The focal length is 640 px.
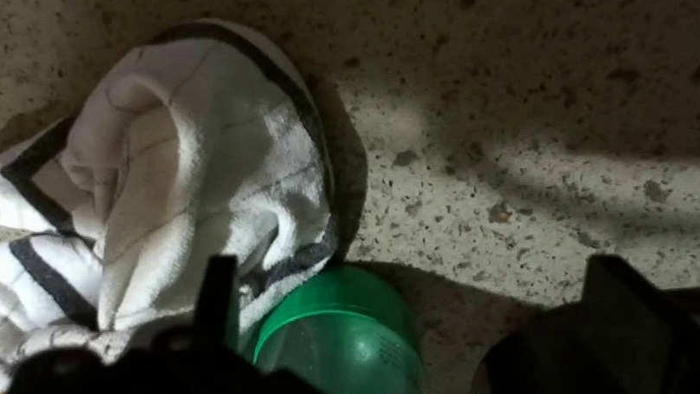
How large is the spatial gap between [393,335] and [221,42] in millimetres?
157

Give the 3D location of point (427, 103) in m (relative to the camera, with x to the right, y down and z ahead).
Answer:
(0.036, -0.044, 0.304)

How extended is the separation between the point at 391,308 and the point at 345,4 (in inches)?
5.85

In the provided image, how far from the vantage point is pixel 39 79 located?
0.996ft

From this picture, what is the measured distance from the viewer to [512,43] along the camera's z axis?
29.0 centimetres

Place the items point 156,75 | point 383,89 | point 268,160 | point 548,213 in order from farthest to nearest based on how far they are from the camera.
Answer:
point 548,213 → point 383,89 → point 268,160 → point 156,75

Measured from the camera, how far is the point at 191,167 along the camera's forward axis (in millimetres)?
250

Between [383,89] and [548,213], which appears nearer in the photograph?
[383,89]

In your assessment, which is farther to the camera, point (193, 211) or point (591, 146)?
point (591, 146)

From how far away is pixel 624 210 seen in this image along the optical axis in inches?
13.02

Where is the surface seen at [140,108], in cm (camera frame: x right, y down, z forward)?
(-8.6, -3.7, 25.5)

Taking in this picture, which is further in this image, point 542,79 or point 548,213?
point 548,213

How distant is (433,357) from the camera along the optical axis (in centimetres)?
38.3

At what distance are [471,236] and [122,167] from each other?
0.591ft

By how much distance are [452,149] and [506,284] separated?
8.8cm

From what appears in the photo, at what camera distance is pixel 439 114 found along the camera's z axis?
30.7 cm

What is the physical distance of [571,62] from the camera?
294 millimetres

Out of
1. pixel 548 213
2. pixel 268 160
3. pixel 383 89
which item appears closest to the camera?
pixel 268 160

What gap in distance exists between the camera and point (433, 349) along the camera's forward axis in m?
0.380

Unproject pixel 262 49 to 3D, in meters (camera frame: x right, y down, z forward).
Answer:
(-0.039, -0.065, 0.280)

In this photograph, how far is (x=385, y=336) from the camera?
0.994 ft

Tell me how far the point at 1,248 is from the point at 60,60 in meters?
0.109

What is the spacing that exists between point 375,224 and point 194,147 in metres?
0.123
